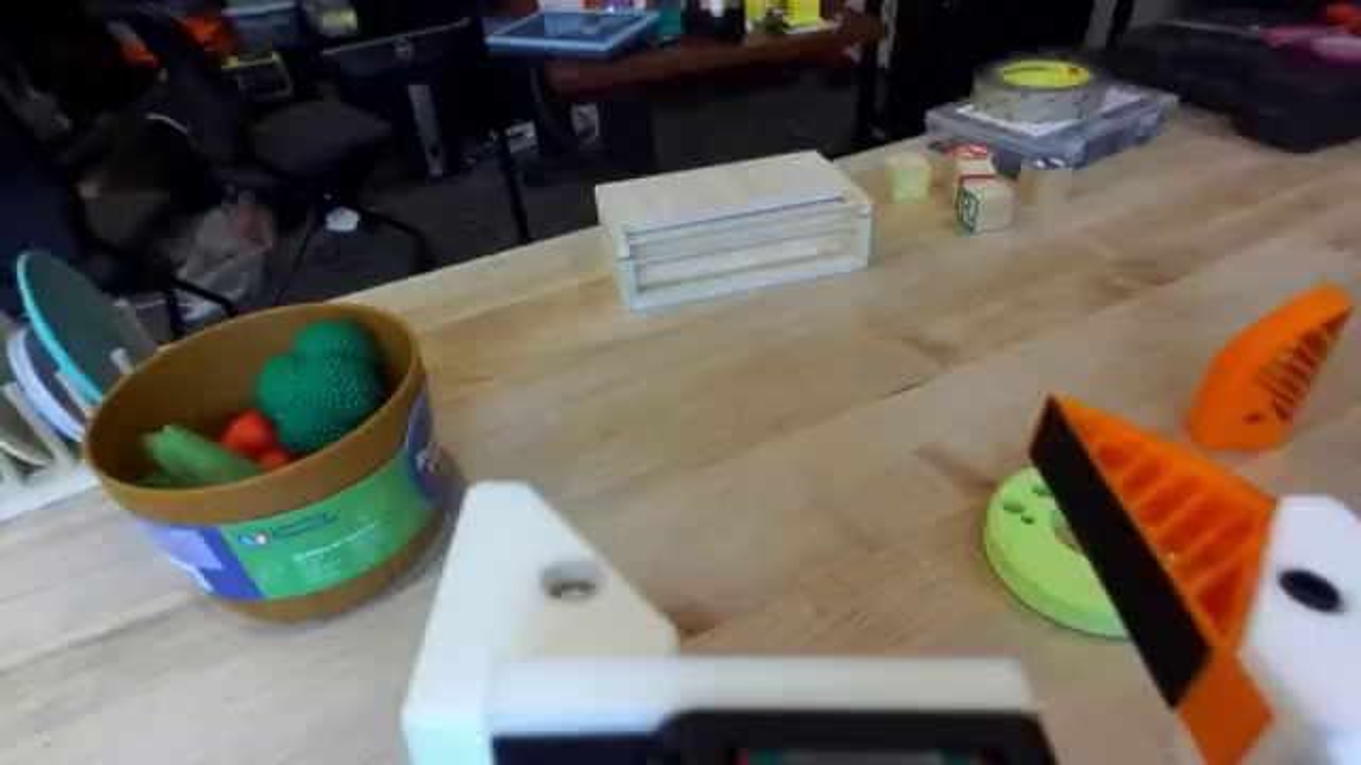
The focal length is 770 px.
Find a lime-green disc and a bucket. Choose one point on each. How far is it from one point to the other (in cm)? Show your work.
Lime-green disc: at (1036, 559), depth ≈ 33.3 cm
Bucket: at (290, 540), depth ≈ 31.7 cm
Gap across the image ≈ 31.3 cm
Depth gap = 33.3 - 31.7 = 1.6 cm
Straight-line distance = √(gap across the image² + depth gap²) = √(31.3² + 1.6²) = 31.3 cm
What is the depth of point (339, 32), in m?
3.021
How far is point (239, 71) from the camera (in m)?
2.528
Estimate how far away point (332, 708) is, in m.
0.323
